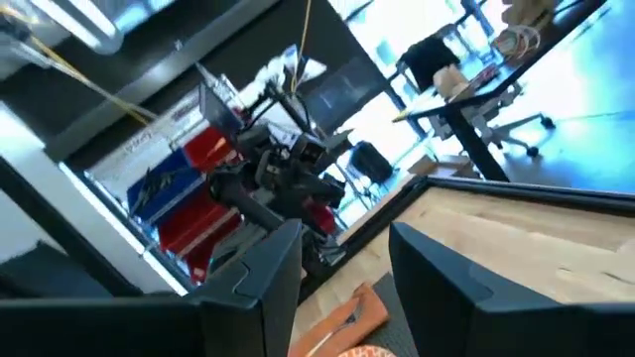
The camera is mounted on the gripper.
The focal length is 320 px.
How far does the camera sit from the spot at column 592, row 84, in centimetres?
about 233cm
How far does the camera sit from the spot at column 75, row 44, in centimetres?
about 303cm
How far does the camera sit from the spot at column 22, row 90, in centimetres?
about 299cm
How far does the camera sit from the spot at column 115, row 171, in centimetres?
about 269cm
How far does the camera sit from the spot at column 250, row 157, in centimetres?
about 59cm
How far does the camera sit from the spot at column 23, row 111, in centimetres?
about 300cm
